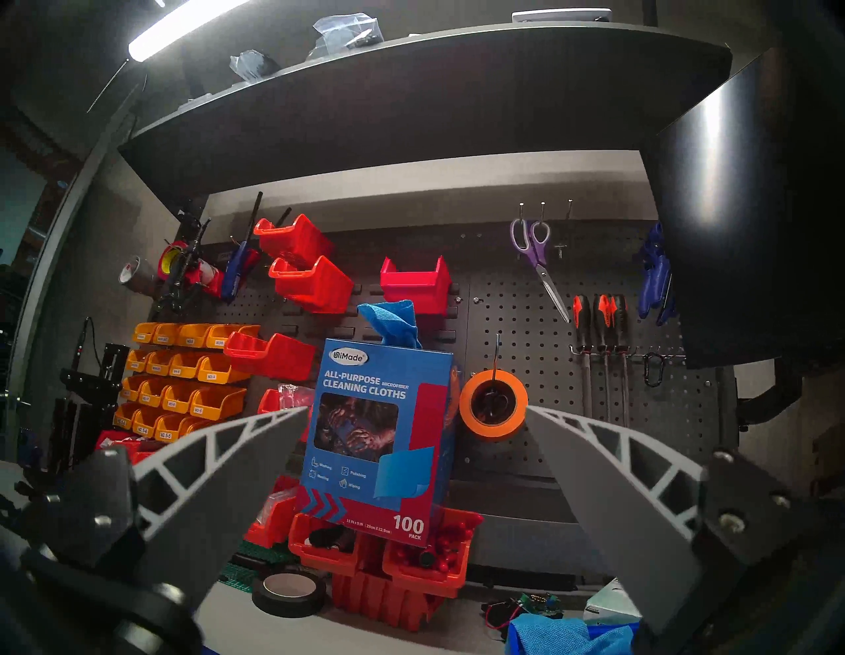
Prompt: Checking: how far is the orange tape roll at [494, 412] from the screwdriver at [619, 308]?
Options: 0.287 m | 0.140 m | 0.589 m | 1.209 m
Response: 0.287 m

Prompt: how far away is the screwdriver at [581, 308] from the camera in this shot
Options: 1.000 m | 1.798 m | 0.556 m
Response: 0.556 m

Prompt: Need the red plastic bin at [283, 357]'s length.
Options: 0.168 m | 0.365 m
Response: 0.168 m

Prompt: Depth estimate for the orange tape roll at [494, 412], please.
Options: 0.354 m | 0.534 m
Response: 0.534 m

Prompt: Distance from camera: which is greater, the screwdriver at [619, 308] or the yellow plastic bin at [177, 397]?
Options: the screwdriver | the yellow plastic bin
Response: the yellow plastic bin

